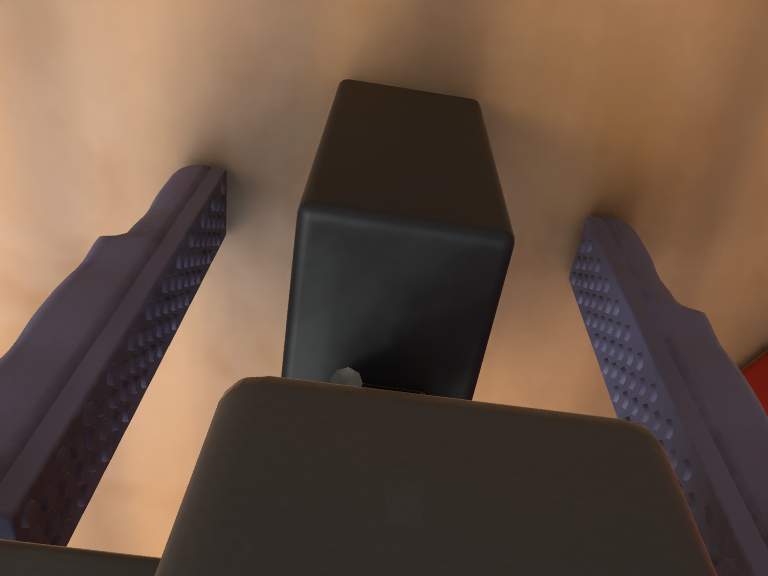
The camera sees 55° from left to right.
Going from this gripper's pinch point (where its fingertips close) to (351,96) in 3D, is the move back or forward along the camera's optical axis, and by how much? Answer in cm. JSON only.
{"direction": "back", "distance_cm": 2.8}

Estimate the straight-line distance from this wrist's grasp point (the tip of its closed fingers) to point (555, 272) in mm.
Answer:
39

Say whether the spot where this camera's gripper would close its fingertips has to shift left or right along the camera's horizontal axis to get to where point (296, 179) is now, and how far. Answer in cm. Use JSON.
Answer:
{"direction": "left", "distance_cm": 2.4}

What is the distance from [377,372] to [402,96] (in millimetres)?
62

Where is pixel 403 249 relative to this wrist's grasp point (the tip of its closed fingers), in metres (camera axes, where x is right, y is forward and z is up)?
(-0.002, -0.069, -0.009)

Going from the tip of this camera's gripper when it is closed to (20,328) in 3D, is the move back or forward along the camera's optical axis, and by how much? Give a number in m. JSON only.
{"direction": "forward", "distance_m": 0.020}

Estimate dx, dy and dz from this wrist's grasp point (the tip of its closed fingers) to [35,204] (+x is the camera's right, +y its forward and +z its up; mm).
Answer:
(-85, 2, 5)

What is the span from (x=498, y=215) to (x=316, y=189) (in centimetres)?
2.6

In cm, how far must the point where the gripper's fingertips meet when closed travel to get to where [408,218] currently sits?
7.0

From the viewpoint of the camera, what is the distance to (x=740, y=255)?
0.17 meters

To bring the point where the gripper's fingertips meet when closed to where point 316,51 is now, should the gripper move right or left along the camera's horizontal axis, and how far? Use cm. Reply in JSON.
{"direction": "left", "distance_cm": 1.8}

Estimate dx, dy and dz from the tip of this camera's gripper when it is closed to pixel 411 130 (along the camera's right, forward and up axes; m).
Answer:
(0.000, -0.040, 0.013)

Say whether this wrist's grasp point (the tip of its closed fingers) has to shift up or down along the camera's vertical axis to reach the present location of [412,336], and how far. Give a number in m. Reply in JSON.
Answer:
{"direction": "down", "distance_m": 0.022}

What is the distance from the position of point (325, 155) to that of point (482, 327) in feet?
0.12

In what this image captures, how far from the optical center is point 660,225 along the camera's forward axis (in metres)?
0.17

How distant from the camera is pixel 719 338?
0.596ft

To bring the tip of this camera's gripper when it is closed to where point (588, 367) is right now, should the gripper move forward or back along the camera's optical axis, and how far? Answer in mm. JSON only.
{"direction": "forward", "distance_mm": 20}

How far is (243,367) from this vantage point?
19.2cm

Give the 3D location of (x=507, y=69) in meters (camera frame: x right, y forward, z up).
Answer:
(0.025, 0.150, 0.045)

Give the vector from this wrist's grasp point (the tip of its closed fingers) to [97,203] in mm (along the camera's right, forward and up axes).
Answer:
(-71, 1, 5)
